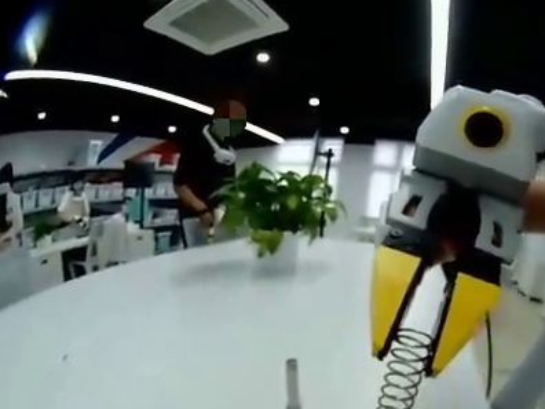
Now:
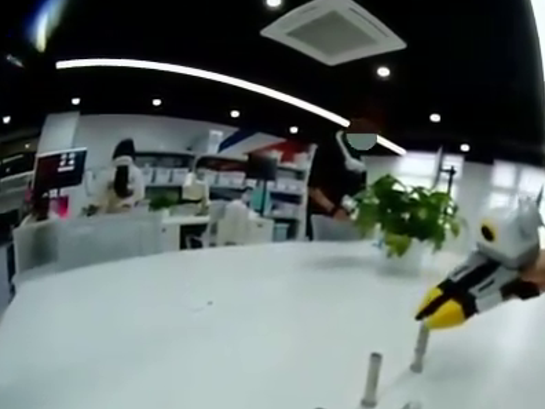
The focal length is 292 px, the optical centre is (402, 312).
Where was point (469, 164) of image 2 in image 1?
[349, 146]
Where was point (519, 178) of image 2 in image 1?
[401, 155]
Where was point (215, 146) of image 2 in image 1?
[94, 157]
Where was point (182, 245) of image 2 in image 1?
[66, 275]
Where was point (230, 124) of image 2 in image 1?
[110, 131]
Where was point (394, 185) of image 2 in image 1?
[260, 173]
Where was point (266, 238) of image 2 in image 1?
[147, 252]
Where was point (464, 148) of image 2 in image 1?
[344, 130]
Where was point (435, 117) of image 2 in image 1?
[314, 101]
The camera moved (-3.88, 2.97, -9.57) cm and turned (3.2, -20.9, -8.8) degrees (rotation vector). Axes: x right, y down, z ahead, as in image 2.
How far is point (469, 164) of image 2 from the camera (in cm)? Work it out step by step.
In image 1: (349, 146)
Lens distortion: too large to triangulate
Depth ≈ 445.2 cm
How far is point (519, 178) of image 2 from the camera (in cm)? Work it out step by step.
In image 1: (401, 155)
Lens distortion: too large to triangulate
Depth ≈ 418.9 cm
